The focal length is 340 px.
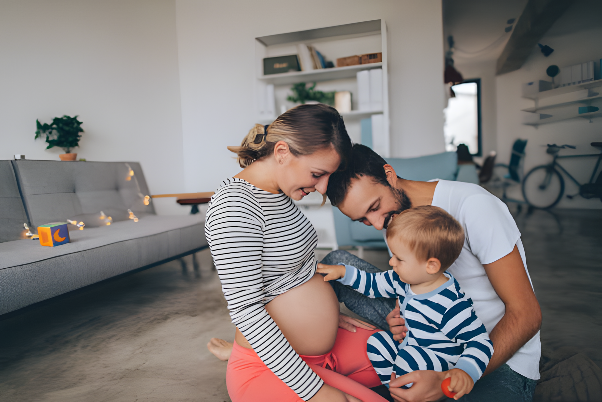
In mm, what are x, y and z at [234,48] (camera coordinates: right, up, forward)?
(-791, 1808, 4055)

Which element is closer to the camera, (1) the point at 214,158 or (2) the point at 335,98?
(2) the point at 335,98

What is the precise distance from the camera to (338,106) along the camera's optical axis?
11.0ft

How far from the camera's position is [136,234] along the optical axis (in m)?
2.00

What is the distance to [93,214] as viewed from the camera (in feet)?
7.93

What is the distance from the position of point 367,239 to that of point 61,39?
10.0ft

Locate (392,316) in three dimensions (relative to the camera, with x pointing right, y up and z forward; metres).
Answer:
(0.27, -0.34, 1.02)

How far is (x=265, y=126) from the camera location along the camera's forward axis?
872 millimetres

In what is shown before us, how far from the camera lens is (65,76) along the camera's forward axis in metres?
2.95

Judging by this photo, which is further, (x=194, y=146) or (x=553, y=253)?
(x=194, y=146)

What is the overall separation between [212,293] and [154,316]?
15.3 inches

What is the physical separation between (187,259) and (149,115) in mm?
1820

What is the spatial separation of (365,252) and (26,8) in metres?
3.34

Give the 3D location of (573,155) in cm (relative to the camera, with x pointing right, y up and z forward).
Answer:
(307, 51, 385)

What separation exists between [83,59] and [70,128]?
85cm

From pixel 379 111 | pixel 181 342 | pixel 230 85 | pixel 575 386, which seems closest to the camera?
pixel 575 386

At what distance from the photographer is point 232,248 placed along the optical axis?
683 millimetres

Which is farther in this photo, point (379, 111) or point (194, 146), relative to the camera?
point (194, 146)

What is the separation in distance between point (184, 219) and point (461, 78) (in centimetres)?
689

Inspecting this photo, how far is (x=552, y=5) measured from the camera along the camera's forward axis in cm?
402

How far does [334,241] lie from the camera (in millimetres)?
3252

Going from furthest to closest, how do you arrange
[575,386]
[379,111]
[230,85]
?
1. [230,85]
2. [379,111]
3. [575,386]

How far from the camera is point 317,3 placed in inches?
145
